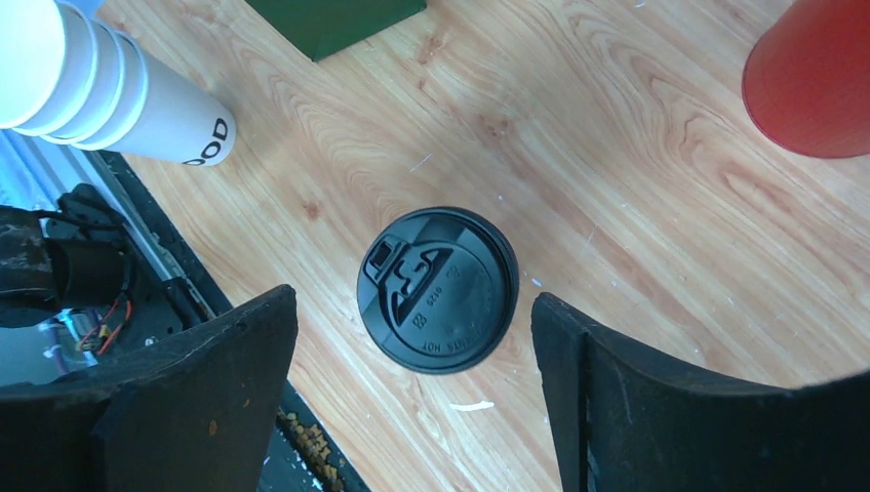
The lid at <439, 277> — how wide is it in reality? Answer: 8.2cm
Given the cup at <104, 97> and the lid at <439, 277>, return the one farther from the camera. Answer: The cup
